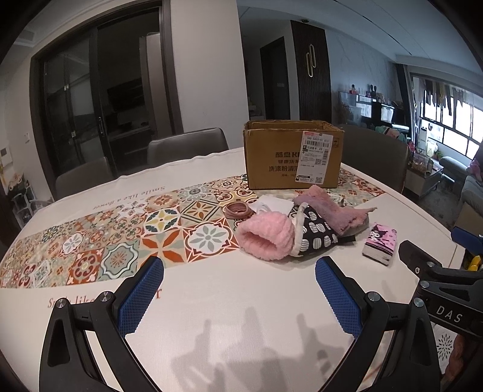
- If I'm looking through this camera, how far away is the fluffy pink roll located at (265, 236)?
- Roughly 23.9 centimeters
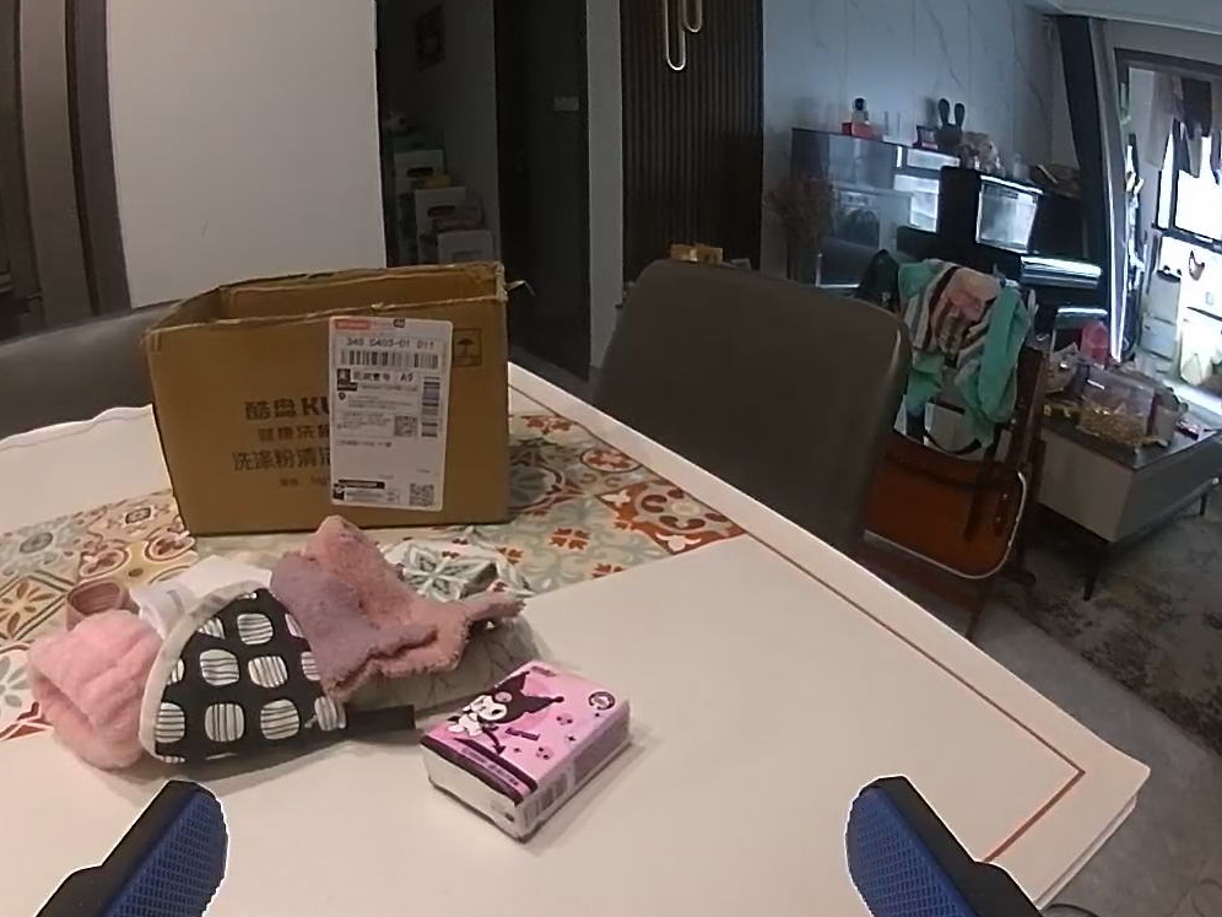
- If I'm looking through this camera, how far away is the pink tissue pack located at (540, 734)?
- Roughly 28.5 centimeters
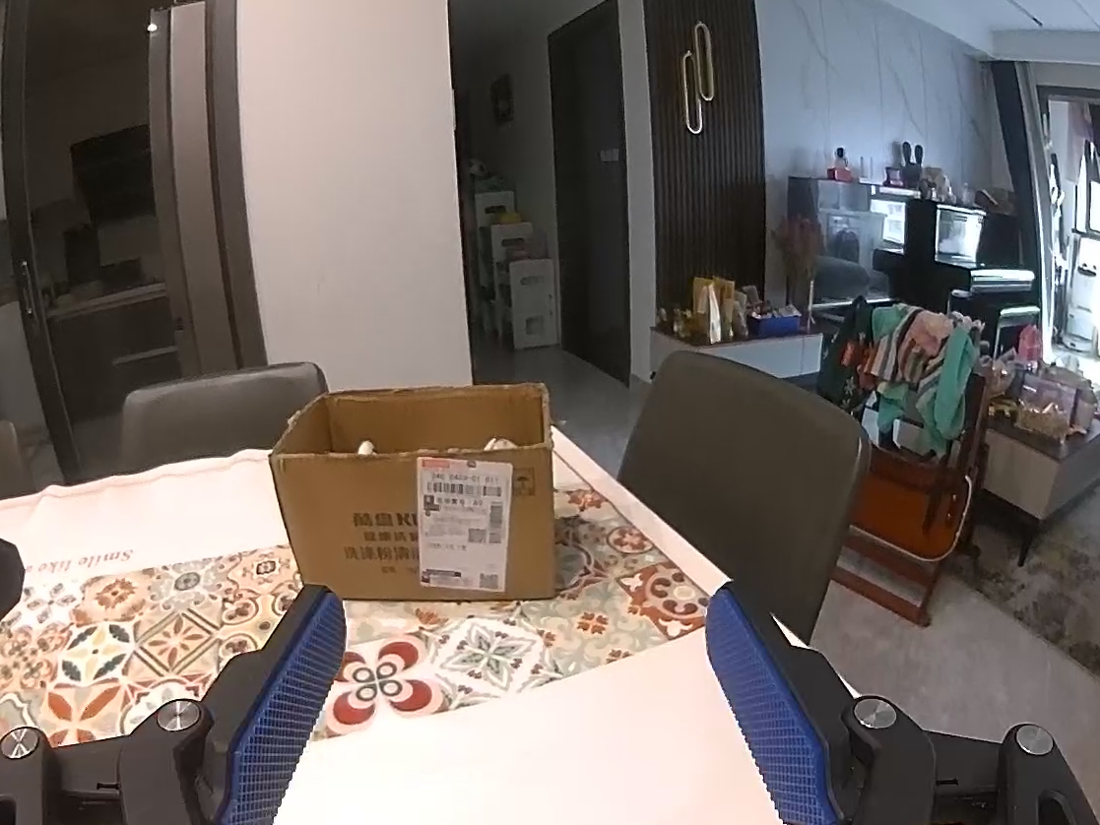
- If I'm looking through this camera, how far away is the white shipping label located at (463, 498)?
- Roughly 46.9 centimeters
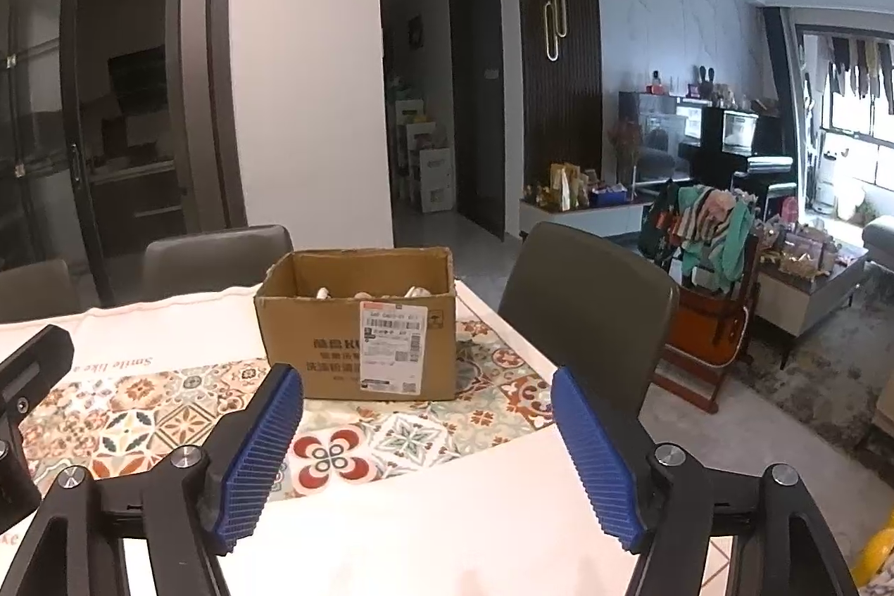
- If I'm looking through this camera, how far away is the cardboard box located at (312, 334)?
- Roughly 47.7 centimeters
